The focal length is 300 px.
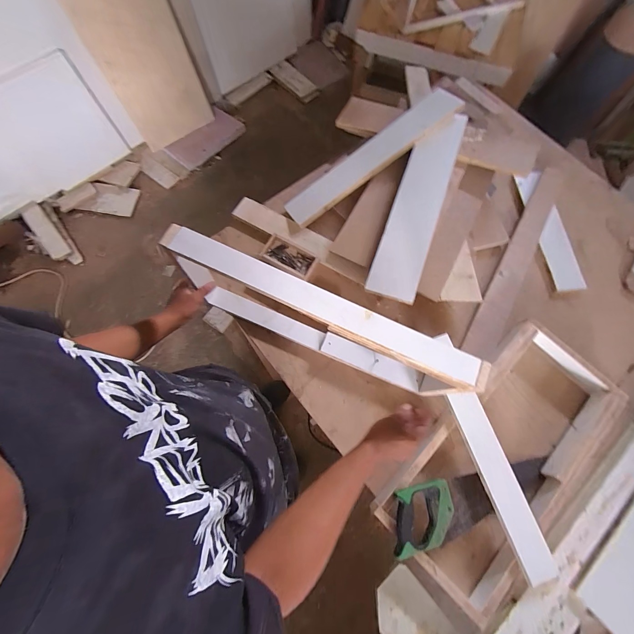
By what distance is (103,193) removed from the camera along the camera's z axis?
1.54 metres

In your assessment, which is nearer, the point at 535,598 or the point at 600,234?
the point at 535,598

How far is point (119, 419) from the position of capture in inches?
10.22

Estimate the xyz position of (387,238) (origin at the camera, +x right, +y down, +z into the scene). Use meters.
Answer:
(0.179, -0.200, 0.759)

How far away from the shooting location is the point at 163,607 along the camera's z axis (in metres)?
0.19

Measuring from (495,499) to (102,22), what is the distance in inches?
79.67

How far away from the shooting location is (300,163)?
1.71 metres

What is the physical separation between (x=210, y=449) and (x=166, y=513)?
0.425 feet

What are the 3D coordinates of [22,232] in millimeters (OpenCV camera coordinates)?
(-1411, -407, 1438)

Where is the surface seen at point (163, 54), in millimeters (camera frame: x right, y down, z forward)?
(-736, -1254, 1433)

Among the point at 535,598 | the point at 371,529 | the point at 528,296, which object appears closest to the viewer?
the point at 535,598

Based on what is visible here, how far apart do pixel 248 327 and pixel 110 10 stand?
4.760 feet

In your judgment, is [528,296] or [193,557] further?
[528,296]

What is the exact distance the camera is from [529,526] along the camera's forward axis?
23.34 inches

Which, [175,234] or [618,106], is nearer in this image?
[175,234]

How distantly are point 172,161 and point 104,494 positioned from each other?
1.81 m

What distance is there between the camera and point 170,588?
20.3 centimetres

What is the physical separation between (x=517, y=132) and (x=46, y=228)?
2.05 metres

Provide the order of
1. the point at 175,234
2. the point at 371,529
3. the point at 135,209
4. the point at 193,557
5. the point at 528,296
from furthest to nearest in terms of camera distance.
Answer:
the point at 135,209 → the point at 371,529 → the point at 528,296 → the point at 175,234 → the point at 193,557

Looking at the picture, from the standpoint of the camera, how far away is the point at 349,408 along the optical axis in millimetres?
715

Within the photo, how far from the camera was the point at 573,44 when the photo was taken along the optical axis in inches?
65.58

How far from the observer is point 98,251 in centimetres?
150.7

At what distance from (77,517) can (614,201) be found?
1.36 meters
